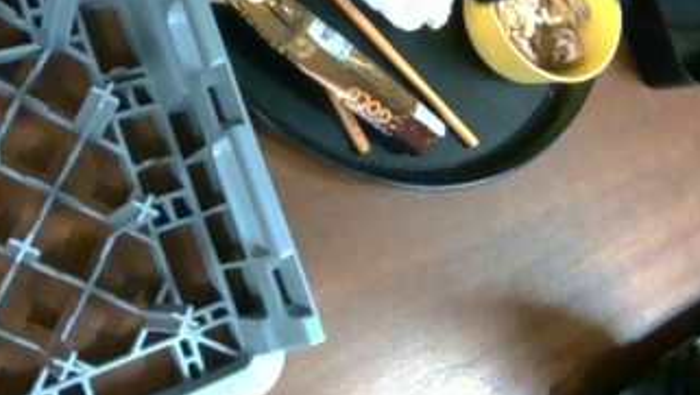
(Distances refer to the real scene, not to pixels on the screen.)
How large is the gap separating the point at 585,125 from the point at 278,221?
324mm

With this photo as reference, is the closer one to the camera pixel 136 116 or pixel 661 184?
pixel 136 116

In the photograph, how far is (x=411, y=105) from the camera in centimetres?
46.1

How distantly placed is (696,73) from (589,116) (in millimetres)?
136

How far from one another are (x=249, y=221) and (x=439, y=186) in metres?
0.17

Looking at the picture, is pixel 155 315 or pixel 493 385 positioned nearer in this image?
pixel 155 315

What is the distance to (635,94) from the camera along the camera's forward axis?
1.937 ft

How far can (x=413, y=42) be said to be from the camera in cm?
49.8

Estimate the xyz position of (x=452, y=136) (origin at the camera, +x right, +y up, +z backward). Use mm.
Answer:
(71, 43, -501)

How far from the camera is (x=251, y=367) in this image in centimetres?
39.6

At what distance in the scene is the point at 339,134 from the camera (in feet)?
1.52

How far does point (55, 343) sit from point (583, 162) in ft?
1.31

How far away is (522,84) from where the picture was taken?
536mm

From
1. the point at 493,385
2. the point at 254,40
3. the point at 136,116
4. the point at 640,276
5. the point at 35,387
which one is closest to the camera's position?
the point at 35,387

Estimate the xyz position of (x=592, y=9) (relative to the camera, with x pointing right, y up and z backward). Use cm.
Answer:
(18.1, 14.1, -54.0)

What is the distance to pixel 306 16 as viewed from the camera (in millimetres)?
444

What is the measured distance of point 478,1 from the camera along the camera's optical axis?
1.184ft

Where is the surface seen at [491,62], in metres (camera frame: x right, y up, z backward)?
(0.101, 0.097, -0.514)

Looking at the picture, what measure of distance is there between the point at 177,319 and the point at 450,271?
0.628ft

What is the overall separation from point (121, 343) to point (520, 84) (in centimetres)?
33.7

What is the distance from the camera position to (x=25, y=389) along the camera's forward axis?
1.182 ft

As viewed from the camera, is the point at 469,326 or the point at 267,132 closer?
the point at 267,132

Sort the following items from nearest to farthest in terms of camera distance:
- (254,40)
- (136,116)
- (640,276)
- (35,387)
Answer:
(35,387)
(136,116)
(254,40)
(640,276)
